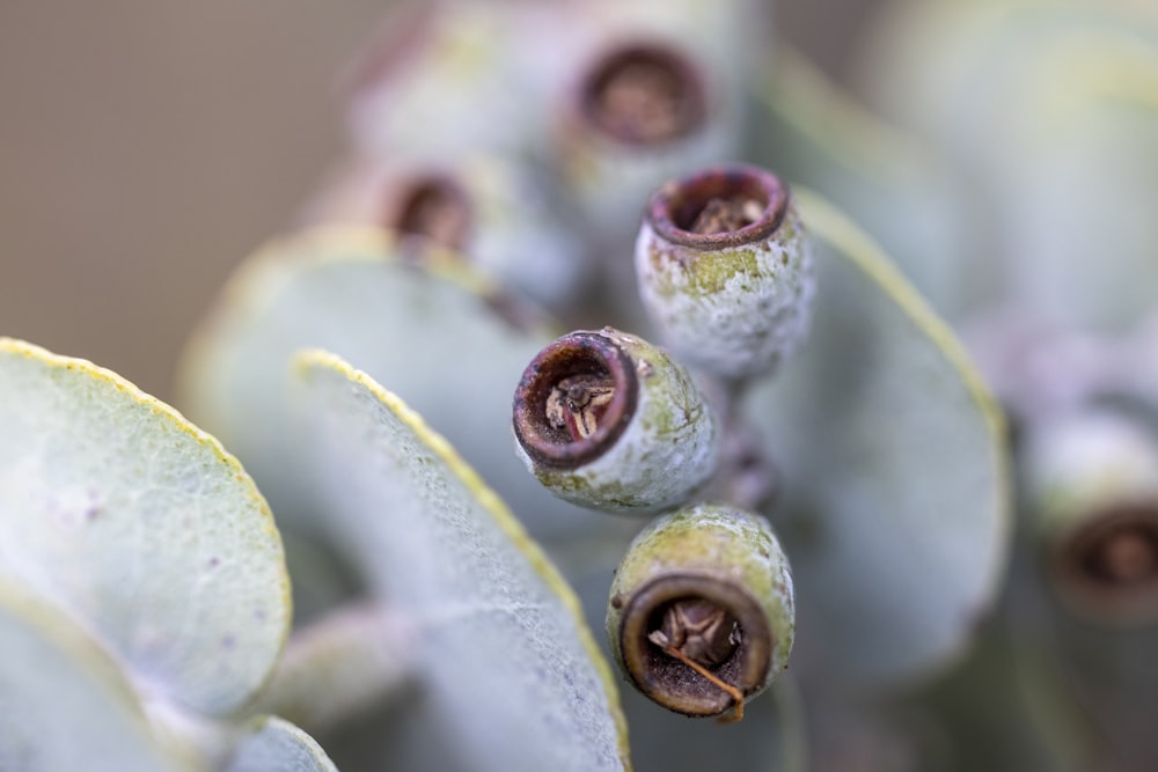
What's the depth to the brown capsule rim located at <674, 671>? Round it.

8 cm

I'd like to know which is nearer the camera: the green capsule located at <702, 609> or the curved leaf located at <882, 472>.

the green capsule

